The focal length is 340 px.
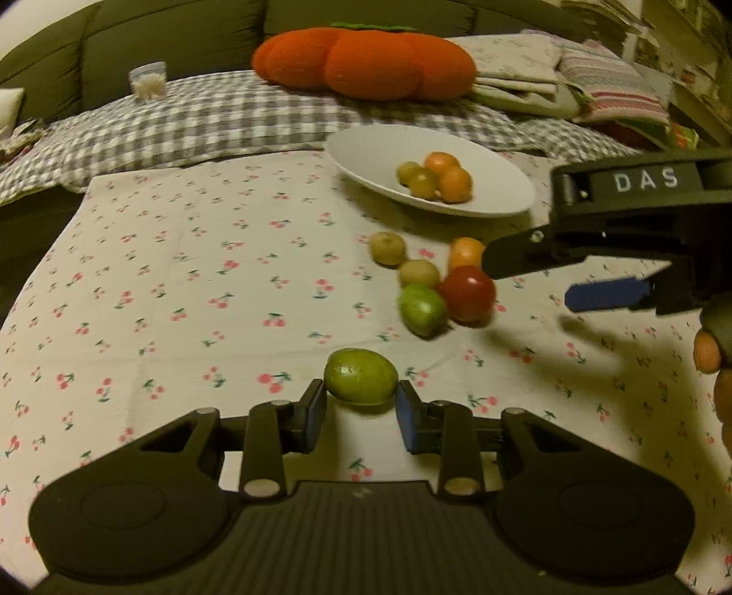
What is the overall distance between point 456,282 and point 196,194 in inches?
10.88

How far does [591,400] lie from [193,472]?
8.16 inches

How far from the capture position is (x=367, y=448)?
0.15 m

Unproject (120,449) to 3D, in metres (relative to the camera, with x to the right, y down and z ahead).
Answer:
(-0.058, 0.034, 0.062)

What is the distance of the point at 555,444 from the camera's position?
0.07 meters

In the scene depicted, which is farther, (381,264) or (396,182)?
(396,182)

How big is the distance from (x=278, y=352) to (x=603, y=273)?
0.943 ft

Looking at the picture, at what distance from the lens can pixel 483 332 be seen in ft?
0.67

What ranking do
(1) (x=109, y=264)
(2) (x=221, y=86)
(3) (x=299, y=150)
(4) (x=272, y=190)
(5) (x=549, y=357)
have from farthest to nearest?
1. (2) (x=221, y=86)
2. (3) (x=299, y=150)
3. (4) (x=272, y=190)
4. (1) (x=109, y=264)
5. (5) (x=549, y=357)

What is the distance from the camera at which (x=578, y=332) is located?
207mm

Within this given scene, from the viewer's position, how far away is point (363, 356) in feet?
0.48

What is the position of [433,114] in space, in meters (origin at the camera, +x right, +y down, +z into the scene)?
(0.103, -0.271, 0.419)

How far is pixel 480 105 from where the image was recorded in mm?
502

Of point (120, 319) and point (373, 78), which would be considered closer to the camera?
point (120, 319)

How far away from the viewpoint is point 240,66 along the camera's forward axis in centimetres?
68.2

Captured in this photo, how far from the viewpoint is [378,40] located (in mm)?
347

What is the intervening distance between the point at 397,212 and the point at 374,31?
0.32m

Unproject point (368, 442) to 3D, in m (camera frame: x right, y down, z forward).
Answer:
(0.003, 0.064, 0.154)

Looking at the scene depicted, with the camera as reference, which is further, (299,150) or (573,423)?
(299,150)

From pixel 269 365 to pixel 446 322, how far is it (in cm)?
10.3

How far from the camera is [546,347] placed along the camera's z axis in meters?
0.20

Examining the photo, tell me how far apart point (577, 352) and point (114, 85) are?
1122 mm

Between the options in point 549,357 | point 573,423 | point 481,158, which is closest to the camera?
point 573,423
